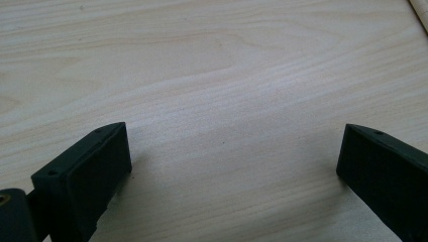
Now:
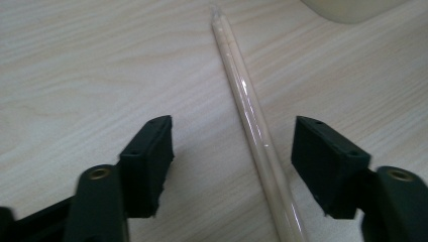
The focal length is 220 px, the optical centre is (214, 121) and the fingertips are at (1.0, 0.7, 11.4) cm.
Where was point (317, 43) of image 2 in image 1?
out of view
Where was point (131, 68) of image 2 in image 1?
[327, 20]
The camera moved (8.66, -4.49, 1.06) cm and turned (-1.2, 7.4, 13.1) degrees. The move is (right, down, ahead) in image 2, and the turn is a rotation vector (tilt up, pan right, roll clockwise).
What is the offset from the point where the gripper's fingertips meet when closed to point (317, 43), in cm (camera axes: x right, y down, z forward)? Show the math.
Same point in image 1: out of view, so can't triangulate
Estimated depth ≈ 14.6 cm
Right of the camera = (x - centre x) * depth / focal length = (317 - 214) * 14.6 / 220 = 6.8 cm
Down from the camera = (y - centre y) * depth / focal length = (43 - 121) * 14.6 / 220 = -5.2 cm
Offset = (right, down, depth) - fingertips = (6.8, -5.2, 14.6) - (1.0, 0.7, 11.4) = (5.8, -5.9, 3.2) cm
Between the fingers? no
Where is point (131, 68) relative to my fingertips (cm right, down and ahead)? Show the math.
Same point in image 1: (327, 20)
Lens distortion: small
With the camera's turn undone = (327, 20) rotated by (1.2, -7.4, -13.1) degrees = (270, 0)
Disparity in x = 270 - 131 = 139 px
Pixels from centre = 270 - 214 = 56 px
Depth = (focal length * move right - pixels from centre * move ahead) / disparity = (220 * 8.66 - 56 * 1.06) / 139 = (1905.2 - 59.36) / 139 = 1845.84 / 139 = 13.3 cm
Right of the camera = (x - centre x) * depth / focal length = (131 - 214) * 13.3 / 220 = -5.0 cm
Down from the camera = (y - centre y) * depth / focal length = (68 - 121) * 13.3 / 220 = -3.2 cm
Offset = (right, down, depth) - fingertips = (-5.0, -3.2, 13.3) - (1.0, 0.7, 11.4) = (-6.0, -3.9, 1.9) cm
Between the fingers? no
